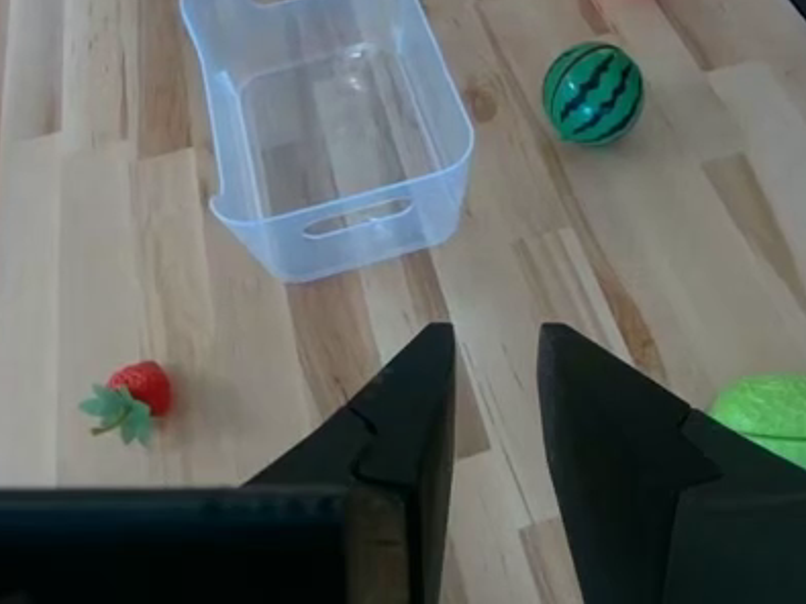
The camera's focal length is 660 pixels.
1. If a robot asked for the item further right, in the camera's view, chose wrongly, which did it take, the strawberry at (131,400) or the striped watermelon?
the strawberry
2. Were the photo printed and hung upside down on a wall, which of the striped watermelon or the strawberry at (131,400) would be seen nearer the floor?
the striped watermelon
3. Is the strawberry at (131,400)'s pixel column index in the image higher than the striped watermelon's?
no
